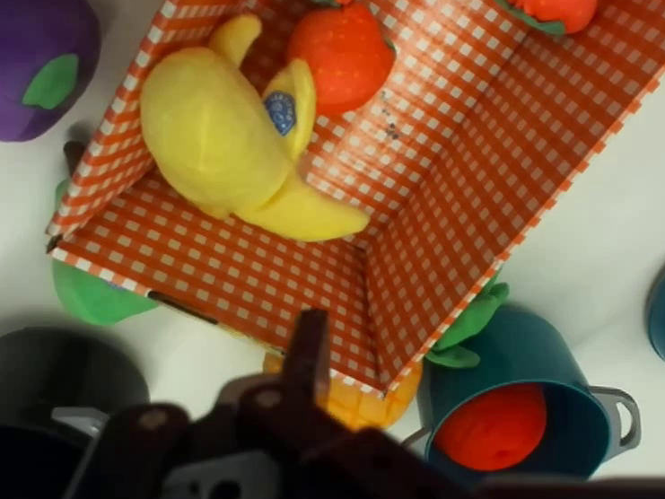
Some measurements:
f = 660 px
Operator: Please estimate how far the banana plush toy at <207, 134> lies from the box at <517, 120>. Use centimetres.
Robot: approx. 16 centimetres
Operator: Please estimate how far the point at <161, 249> lies from the point at <389, 273>. Use centimetres.
Robot: approx. 12 centimetres
Operator: Please estimate how far the point at <467, 161> lies from the point at <494, 45>. Use centimetres.
Robot: approx. 6 centimetres
Operator: Please estimate how far the point at <196, 473> lies from the point at <145, 359>. Use centimetres.
Robot: approx. 36 centimetres
Operator: camera to the point at <238, 187> distance pls
Use centimetres.
Robot: approx. 28 centimetres
Operator: how far away is the point at <196, 473> from the camera in this shot
Use centimetres.
Robot: approx. 11 centimetres
